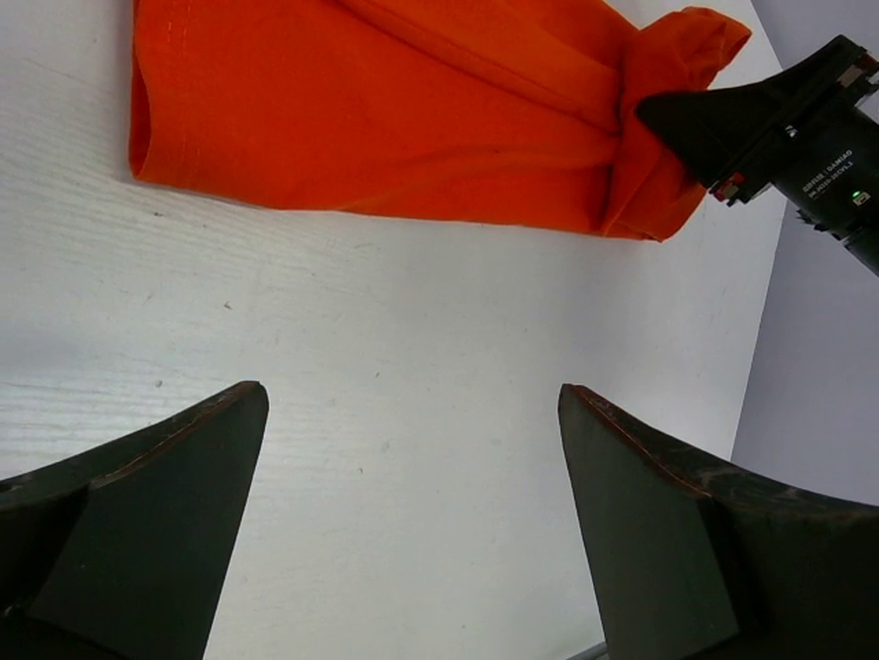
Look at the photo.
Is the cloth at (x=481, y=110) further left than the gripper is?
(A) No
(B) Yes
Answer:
A
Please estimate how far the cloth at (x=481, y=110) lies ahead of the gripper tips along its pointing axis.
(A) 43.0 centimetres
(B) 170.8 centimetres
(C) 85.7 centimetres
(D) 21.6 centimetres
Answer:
D
